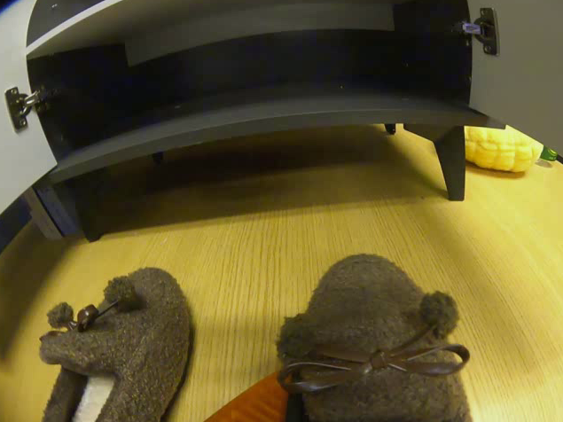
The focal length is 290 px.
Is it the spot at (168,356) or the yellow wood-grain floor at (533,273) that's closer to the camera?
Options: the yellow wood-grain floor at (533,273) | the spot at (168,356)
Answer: the spot at (168,356)
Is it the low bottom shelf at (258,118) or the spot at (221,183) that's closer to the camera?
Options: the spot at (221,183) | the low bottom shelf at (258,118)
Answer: the low bottom shelf at (258,118)
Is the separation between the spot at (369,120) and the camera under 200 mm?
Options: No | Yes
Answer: No
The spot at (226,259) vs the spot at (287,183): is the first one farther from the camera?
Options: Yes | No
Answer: No
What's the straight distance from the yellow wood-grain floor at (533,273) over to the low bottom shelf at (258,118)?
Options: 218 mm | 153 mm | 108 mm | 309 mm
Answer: 309 mm
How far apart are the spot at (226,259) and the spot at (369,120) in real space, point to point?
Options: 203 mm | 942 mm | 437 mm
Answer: 203 mm
